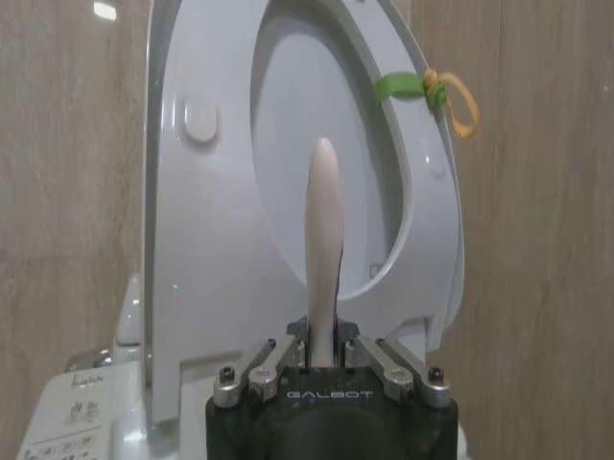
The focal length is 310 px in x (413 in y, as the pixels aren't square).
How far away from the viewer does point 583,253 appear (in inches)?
21.36

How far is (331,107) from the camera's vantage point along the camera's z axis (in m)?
0.416

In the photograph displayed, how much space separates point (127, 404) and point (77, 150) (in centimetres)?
33.8

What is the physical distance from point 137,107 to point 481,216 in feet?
2.333

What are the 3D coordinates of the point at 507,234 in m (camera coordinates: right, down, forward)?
(0.414, 0.002, 0.654)

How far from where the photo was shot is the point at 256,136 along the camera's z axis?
0.369 meters

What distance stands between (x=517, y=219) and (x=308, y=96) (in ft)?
1.643

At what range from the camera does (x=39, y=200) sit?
45.6cm

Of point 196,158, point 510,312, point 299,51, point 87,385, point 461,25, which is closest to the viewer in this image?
point 196,158

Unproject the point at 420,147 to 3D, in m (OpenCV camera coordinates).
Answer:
(0.138, -0.082, 0.392)

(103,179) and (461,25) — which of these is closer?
(103,179)

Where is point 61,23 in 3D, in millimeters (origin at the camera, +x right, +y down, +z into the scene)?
(-383, -242, 474)

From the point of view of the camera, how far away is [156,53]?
28.2 cm

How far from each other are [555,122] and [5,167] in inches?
35.89

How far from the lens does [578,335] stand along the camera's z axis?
546mm

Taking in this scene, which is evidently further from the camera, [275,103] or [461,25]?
[461,25]

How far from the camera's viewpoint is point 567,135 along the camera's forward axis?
0.565 metres

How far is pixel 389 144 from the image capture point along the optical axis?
1.375ft

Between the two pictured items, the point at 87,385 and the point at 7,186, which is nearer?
the point at 87,385

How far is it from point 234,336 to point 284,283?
6.0 cm

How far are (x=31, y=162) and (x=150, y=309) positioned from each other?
363mm

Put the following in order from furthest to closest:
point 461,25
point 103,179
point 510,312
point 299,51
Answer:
point 461,25 → point 510,312 → point 103,179 → point 299,51

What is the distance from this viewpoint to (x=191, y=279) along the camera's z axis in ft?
0.874
